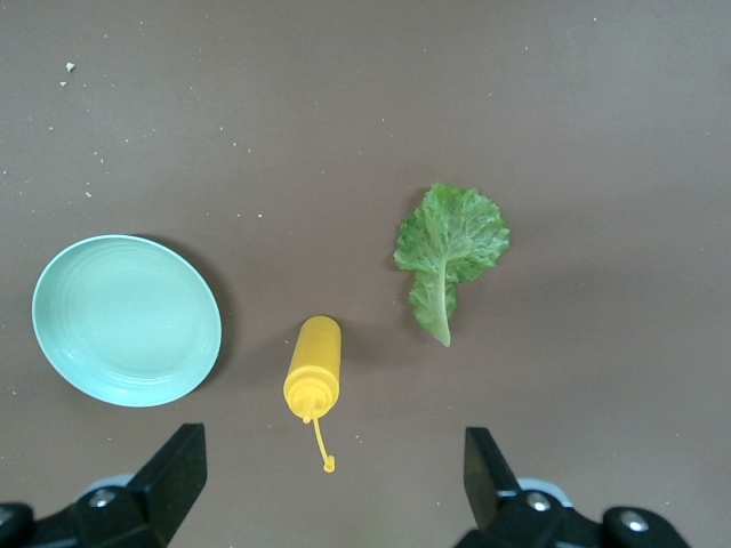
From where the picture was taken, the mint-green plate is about 49.2cm away.
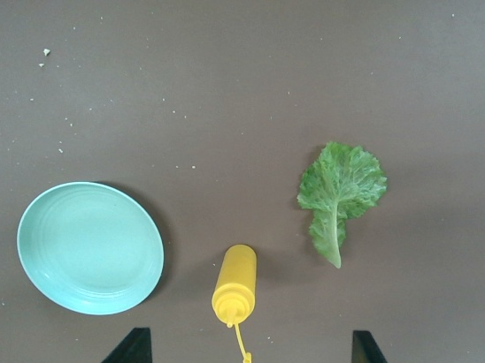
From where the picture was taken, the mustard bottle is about 36.5cm away.
